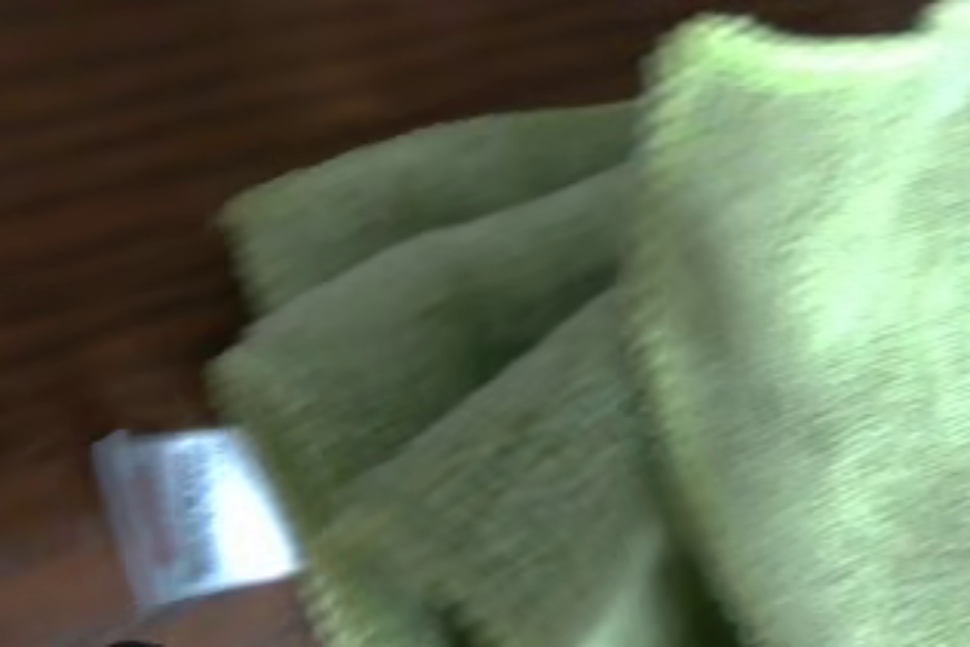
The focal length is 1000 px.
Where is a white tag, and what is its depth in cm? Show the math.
Location: (204, 538)
Edge pixels: (180, 434), (216, 590)
Size in the image = sqrt((216 - 180)^2 + (590 - 434)^2) = 160 px
Physical size ≈ 2.2 cm
Distance = focal length * physical size / size in the image = 1000 * 2.2 / 160 = 13.8 cm
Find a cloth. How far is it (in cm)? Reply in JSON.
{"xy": [689, 378], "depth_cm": 11.7}
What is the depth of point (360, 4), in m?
0.152
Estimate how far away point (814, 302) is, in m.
0.136
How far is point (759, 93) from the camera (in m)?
0.108
